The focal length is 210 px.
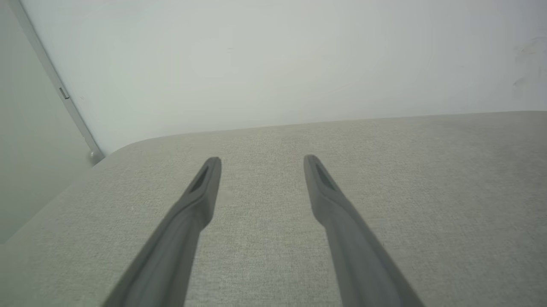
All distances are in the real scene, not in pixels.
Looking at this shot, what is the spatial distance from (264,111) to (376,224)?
493 mm

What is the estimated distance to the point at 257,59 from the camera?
22.71 inches

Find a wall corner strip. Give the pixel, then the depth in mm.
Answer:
(63, 93), 632 mm

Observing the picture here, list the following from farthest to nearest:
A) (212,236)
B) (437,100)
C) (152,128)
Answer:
(152,128) → (437,100) → (212,236)

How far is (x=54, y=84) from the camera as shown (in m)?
0.60

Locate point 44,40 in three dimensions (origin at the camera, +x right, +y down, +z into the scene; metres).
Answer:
(-0.669, -0.314, 0.562)

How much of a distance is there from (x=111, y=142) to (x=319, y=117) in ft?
2.42

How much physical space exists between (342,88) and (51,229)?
2.215 feet

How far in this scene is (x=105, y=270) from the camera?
0.20 m

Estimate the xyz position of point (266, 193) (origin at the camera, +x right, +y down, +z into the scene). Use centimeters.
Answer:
(-0.9, 6.2, 27.4)

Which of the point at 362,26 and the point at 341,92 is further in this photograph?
the point at 341,92

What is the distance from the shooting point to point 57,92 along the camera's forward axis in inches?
24.11

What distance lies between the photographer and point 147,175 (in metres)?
0.35

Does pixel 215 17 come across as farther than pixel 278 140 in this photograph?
Yes

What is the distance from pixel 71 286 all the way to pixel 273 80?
56.6 cm

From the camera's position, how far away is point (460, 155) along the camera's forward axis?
0.991ft

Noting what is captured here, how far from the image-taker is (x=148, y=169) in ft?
1.18

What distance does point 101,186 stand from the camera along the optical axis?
0.34 metres
